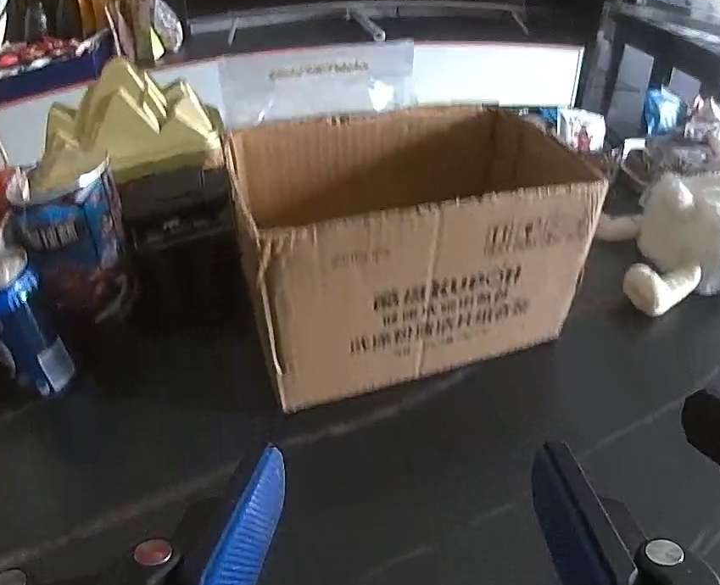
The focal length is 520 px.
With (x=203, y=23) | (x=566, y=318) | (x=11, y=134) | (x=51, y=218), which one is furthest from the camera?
(x=203, y=23)

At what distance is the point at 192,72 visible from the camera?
1269mm

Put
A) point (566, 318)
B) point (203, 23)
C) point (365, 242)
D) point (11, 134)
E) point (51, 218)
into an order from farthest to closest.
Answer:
point (203, 23) > point (11, 134) > point (566, 318) > point (51, 218) > point (365, 242)

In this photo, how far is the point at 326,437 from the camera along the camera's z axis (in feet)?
1.129

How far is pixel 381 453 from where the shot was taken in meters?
0.334

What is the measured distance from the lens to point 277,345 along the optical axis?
316mm

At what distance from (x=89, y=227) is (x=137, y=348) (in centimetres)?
10.8

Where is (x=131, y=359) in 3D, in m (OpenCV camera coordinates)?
(-0.189, 0.053, 0.398)

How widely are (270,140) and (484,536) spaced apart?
1.028 ft

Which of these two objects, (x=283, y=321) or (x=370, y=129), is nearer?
(x=283, y=321)

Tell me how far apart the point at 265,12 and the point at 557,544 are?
5.541 ft

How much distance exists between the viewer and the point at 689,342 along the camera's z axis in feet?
1.321

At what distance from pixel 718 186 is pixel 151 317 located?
57.1 cm

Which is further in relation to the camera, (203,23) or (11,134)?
(203,23)

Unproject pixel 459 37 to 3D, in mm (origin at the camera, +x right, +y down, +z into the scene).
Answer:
(279, -763, 1401)

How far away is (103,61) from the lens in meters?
1.229

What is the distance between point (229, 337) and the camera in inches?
16.46

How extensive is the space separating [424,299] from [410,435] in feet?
0.309

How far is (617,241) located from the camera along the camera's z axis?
1.719 feet

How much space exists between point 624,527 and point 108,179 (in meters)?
0.417

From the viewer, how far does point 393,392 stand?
374 millimetres

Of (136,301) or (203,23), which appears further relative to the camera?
(203,23)

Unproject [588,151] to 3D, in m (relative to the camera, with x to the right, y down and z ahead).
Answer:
(0.268, -0.172, 0.563)
